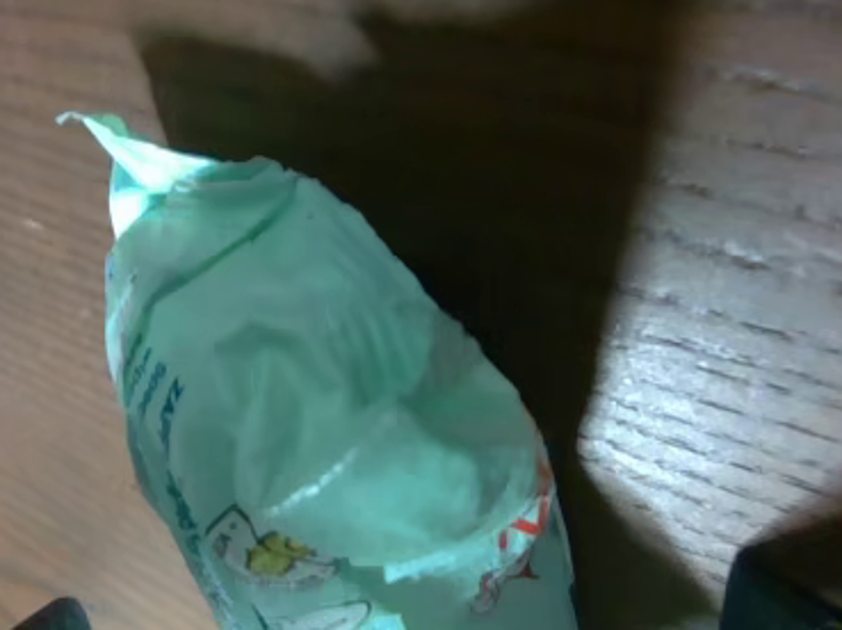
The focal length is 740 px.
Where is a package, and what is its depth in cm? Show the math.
Position in the image: (338, 446)
Edge pixels: (145, 492), (520, 401)
Size in the image = sqrt((520 - 145)^2 + (492 - 401)^2) = 386 px
Actual size ≈ 4.2 cm
Distance from the camera = focal length * actual size / size in the image = 740 * 4.2 / 386 = 8.1 cm
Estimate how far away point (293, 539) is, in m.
0.075
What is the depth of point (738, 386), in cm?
8.0
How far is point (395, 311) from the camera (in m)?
0.078
